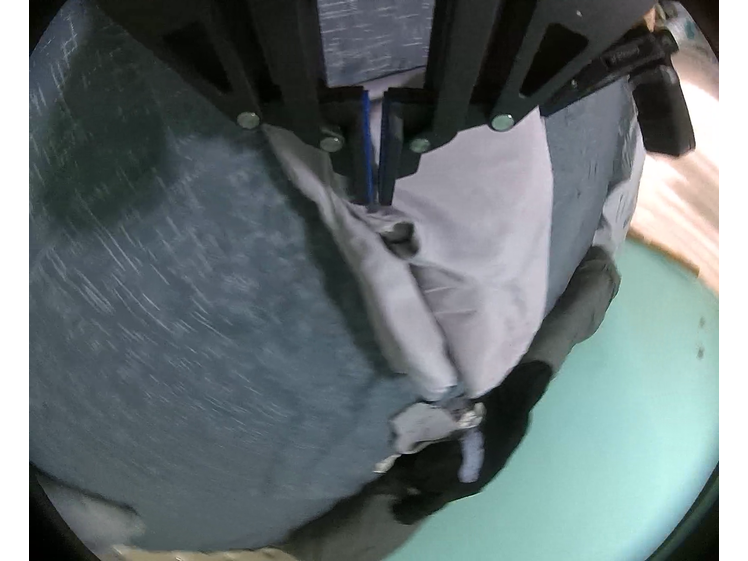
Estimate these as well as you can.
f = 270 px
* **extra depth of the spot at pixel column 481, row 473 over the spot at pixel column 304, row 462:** 274 mm
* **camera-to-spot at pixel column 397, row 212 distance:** 132 mm
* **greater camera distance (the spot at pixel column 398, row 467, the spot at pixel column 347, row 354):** the spot at pixel column 398, row 467
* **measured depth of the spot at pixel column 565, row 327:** 818 mm
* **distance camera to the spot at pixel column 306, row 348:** 203 mm
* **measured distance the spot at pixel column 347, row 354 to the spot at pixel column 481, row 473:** 715 mm
